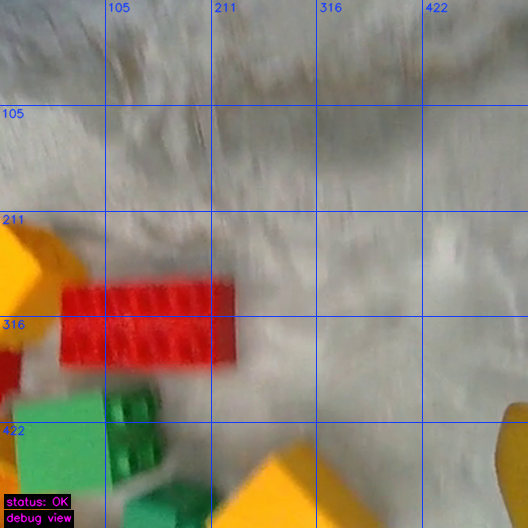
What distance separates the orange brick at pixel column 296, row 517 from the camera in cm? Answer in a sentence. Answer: It's 17.8 centimetres away.
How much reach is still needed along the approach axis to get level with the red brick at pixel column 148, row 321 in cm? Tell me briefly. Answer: Still 11.0 centimetres.
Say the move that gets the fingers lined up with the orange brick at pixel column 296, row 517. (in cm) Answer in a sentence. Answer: 1.8 centimetres to the right and 8.5 centimetres down should do it.
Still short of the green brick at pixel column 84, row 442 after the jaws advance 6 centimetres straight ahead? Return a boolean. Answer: True
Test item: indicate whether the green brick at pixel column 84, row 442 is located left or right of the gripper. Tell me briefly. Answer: Left, as far as I can tell.
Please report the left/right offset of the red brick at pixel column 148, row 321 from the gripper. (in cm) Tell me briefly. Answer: Estimate: 2.8 centimetres to the left.
